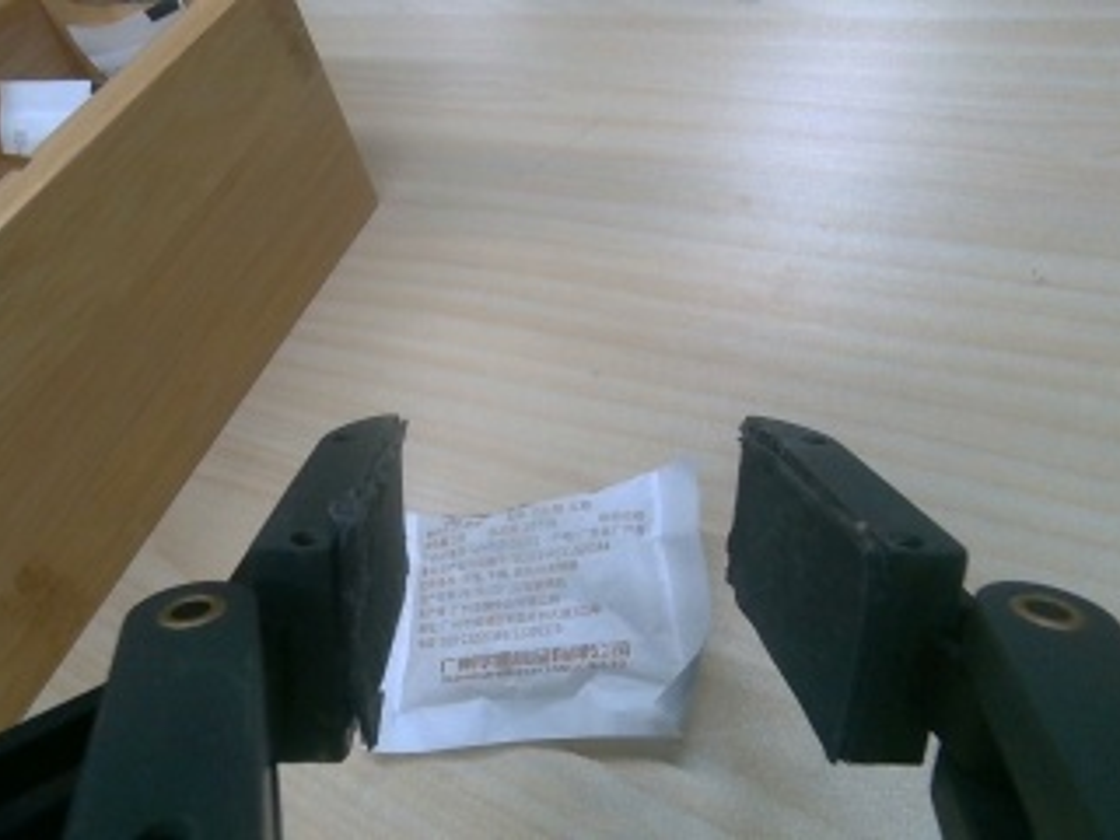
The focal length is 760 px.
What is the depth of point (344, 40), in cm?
31.3
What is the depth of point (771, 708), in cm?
13.3
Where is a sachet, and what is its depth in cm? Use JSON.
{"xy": [547, 607], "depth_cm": 13.9}
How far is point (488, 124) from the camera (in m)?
0.26
